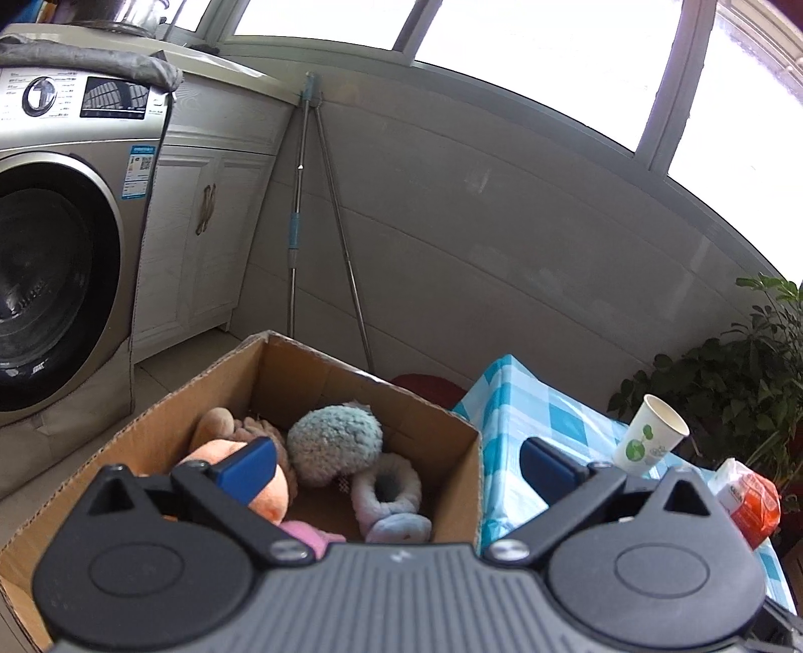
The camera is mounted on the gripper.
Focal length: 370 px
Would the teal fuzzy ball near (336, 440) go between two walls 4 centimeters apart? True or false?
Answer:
false
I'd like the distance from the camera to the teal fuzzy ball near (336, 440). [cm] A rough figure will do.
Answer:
about 27 centimeters
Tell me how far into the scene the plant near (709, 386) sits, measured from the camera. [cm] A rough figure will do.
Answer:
about 69 centimeters
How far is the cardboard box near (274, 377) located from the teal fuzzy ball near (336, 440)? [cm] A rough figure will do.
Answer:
about 10 centimeters
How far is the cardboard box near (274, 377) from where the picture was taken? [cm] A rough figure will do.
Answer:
about 33 centimeters
